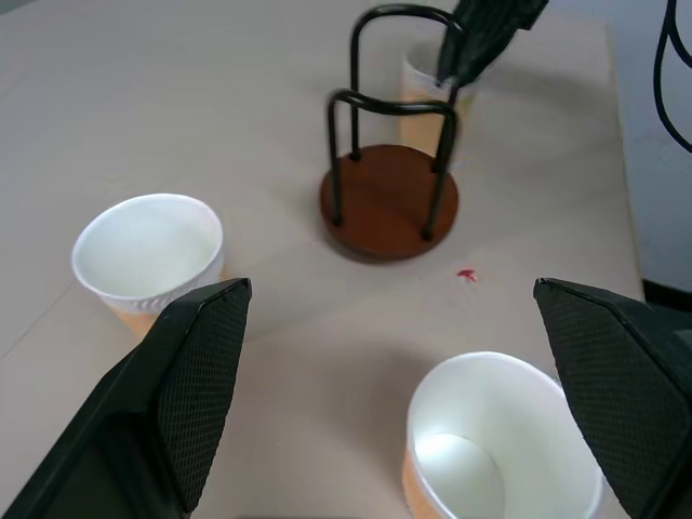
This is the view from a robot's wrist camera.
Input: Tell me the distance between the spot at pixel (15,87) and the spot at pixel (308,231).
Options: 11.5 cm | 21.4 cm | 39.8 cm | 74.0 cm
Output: 39.8 cm
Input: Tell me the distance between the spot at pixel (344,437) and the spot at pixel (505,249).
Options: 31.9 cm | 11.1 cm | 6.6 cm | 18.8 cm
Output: 18.8 cm
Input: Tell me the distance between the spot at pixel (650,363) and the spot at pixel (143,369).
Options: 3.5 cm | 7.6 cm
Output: 7.6 cm
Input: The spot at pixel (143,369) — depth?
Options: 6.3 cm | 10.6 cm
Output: 6.3 cm
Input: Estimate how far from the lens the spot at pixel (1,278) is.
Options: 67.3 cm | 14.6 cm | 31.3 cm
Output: 31.3 cm
